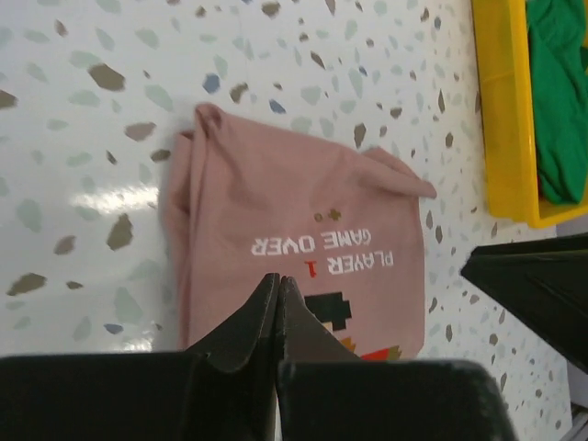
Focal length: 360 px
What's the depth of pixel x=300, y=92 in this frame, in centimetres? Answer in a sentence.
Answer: In this image, the depth of pixel x=300, y=92 is roughly 31.3 centimeters.
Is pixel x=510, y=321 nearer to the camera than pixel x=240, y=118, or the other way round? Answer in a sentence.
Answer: In the depth comparison of pixel x=240, y=118 and pixel x=510, y=321, the closer one is pixel x=240, y=118.
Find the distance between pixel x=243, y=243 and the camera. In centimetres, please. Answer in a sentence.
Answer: Pixel x=243, y=243 appears at a camera distance of 24.6 centimeters.
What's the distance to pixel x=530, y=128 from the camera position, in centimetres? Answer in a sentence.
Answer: Seen from the camera, pixel x=530, y=128 lies at a depth of 40.0 centimeters.
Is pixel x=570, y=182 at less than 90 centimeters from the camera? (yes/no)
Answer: Yes.
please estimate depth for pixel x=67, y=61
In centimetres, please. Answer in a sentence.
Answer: The distance between the lens and pixel x=67, y=61 is 22.2 centimeters.
